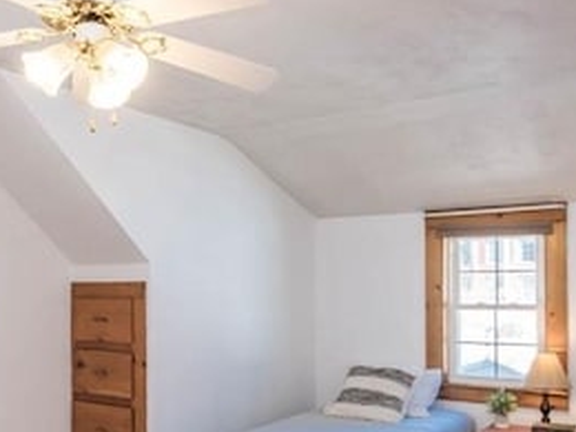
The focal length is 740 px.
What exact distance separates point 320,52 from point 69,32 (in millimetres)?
1322

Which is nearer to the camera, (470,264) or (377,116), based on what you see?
(377,116)

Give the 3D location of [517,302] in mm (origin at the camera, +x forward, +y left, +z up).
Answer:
(4722, -1438, -553)

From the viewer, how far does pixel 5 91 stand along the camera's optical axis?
128 inches

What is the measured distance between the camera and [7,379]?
3.80 m

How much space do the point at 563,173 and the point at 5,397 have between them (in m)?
3.24

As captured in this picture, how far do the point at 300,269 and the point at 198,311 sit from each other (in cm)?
118

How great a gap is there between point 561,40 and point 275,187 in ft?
7.98

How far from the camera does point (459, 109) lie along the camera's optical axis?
372 centimetres

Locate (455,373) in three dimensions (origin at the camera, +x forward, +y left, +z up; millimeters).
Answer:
(4877, -1095, -1042)

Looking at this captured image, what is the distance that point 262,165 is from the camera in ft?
15.7

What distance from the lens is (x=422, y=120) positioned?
12.7 ft

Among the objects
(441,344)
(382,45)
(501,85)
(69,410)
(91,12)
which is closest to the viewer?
(91,12)

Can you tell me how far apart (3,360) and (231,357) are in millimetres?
1321

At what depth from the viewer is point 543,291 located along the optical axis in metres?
4.60

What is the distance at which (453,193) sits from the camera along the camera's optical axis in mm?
4644

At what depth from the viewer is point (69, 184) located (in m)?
3.63

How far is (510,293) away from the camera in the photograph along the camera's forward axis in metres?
4.75

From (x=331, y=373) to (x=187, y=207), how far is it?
1.83 metres

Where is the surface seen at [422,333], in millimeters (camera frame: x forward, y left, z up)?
(4926, -883, -786)

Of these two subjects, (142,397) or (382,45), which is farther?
(142,397)

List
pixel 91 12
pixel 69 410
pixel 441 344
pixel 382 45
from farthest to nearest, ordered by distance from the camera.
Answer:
pixel 441 344 > pixel 69 410 > pixel 382 45 > pixel 91 12

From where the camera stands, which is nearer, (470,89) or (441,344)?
(470,89)
